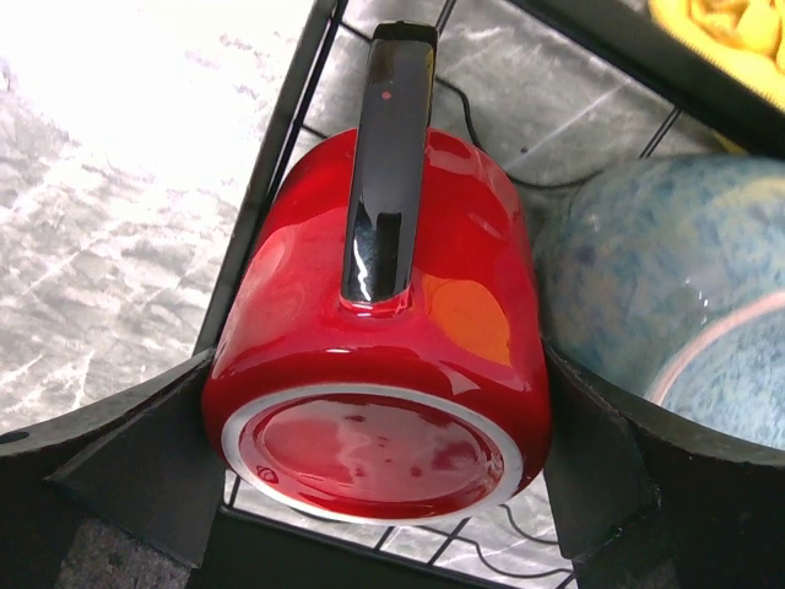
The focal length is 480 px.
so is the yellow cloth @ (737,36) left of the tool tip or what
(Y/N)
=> N
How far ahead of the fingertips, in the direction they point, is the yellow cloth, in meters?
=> 0.07 metres
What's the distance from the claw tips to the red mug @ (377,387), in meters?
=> 0.06 metres
